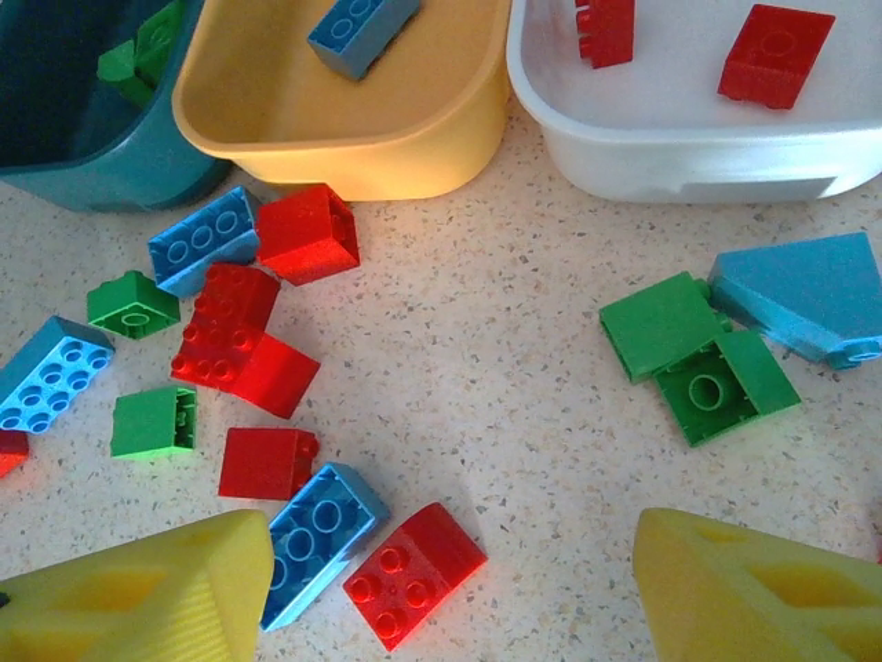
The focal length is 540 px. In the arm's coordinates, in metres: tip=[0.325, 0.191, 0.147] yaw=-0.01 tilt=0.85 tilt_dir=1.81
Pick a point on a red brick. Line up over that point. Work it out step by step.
Red brick: pixel (414, 573)
Going straight down, the gripper lands at: (543, 535)
Gap right in the image ≈ -0.048 m
Gap up in the image ≈ -0.013 m
Image right, in the arm's axes = (cos(yaw), sin(yaw)) = (cos(-0.01), sin(-0.01)) = (1.000, -0.010)
Image up, in the arm's axes = (-sin(yaw), cos(yaw)) = (0.010, 1.000)
Move = gap right × image right + gap up × image up = -0.048 × (1.000, -0.010) + (-0.013) × (0.010, 1.000) = (-0.048, -0.013) m
New position = tip + move = (0.325, 0.191) + (-0.048, -0.013) = (0.277, 0.178) m
Distance to move = √((-0.048)² + (-0.013)²) = 0.050 m
Already lined up (within 0.02 m)? 0.050 ≥ 0.02, so no
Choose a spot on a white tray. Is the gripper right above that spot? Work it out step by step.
White tray: pixel (689, 152)
Going straight down, the gripper lands at: (543, 535)
Gap right in the image ≈ 0.067 m
Gap up in the image ≈ 0.124 m
Image right, in the arm's axes = (cos(yaw), sin(yaw)) = (cos(-0.01), sin(-0.01)) = (1.000, -0.010)
Image up, in the arm's axes = (-sin(yaw), cos(yaw)) = (0.010, 1.000)
Move = gap right × image right + gap up × image up = 0.067 × (1.000, -0.010) + 0.124 × (0.010, 1.000) = (0.068, 0.123) m
New position = tip + move = (0.325, 0.191) + (0.068, 0.123) = (0.393, 0.314) m
Distance to move = √(0.068² + 0.123²) = 0.141 m
Lined up (within 0.02 m)? 0.141 ≥ 0.02, so no
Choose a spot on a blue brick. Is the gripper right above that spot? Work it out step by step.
Blue brick: pixel (314, 538)
Going straight down, the gripper lands at: (543, 535)
Gap right in the image ≈ -0.089 m
Gap up in the image ≈ -0.001 m
Image right, in the arm's axes = (cos(yaw), sin(yaw)) = (cos(-0.01), sin(-0.01)) = (1.000, -0.010)
Image up, in the arm's axes = (-sin(yaw), cos(yaw)) = (0.010, 1.000)
Move = gap right × image right + gap up × image up = -0.089 × (1.000, -0.010) + (-0.001) × (0.010, 1.000) = (-0.089, 0.000) m
New position = tip + move = (0.325, 0.191) + (-0.089, 0.000) = (0.236, 0.191) m
Distance to move = √((-0.089)² + 0.000²) = 0.089 m
Lined up (within 0.02 m)? 0.089 ≥ 0.02, so no
